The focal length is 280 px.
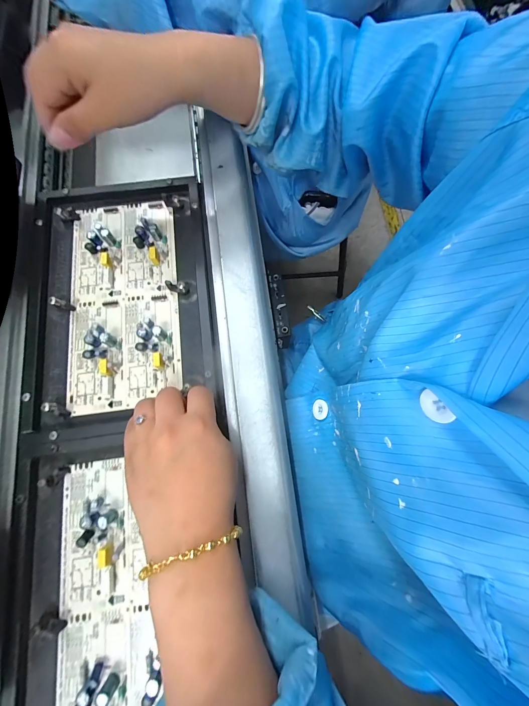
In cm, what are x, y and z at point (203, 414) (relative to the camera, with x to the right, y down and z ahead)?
(-4.2, 4.3, 19.8)

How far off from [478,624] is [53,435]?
0.296 meters

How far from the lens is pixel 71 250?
0.968 feet

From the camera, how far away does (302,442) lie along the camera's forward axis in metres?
0.295

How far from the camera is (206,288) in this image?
28.0 centimetres

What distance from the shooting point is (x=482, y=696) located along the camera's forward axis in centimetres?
12.2

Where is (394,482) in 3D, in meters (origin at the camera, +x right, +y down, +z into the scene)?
(0.074, 0.074, 0.162)

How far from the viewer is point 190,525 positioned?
16.0cm

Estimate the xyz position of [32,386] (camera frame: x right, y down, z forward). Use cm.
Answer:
(-20.9, 3.0, 25.5)

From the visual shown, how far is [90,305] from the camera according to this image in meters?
0.281

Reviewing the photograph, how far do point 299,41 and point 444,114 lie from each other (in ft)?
0.386

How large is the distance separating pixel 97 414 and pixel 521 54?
382 mm

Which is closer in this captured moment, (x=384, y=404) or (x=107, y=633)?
(x=384, y=404)

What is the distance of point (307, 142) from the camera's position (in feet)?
0.796

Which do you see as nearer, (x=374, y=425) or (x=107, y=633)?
(x=374, y=425)

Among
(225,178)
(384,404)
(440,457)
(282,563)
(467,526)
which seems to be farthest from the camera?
(225,178)

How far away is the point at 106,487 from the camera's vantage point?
0.241 m

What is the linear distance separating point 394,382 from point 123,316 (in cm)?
24.7

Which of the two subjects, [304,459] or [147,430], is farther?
[304,459]

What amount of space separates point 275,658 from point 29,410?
25.8 cm

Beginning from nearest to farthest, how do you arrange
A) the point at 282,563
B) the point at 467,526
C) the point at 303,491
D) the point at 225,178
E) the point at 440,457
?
the point at 467,526 < the point at 440,457 < the point at 282,563 < the point at 303,491 < the point at 225,178

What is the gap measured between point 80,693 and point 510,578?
29.1cm

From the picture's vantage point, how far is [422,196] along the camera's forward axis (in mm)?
254
